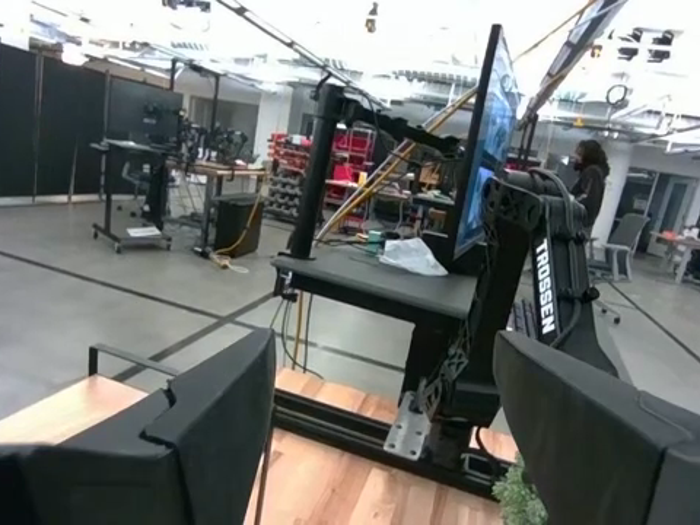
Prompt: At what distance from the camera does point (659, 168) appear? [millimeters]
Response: 5113 mm from the camera.

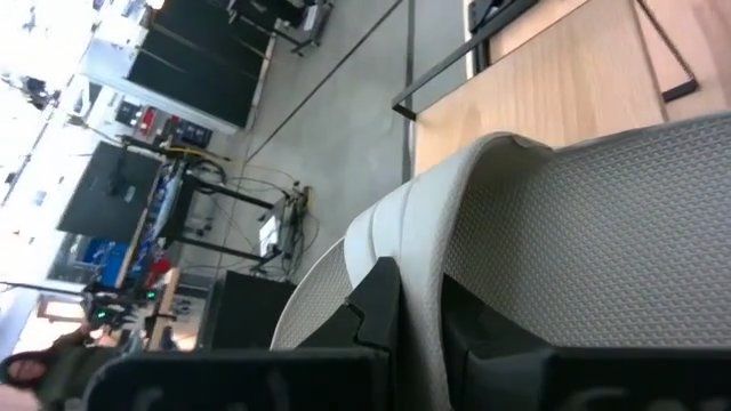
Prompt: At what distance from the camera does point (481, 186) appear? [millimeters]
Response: 125 mm from the camera.

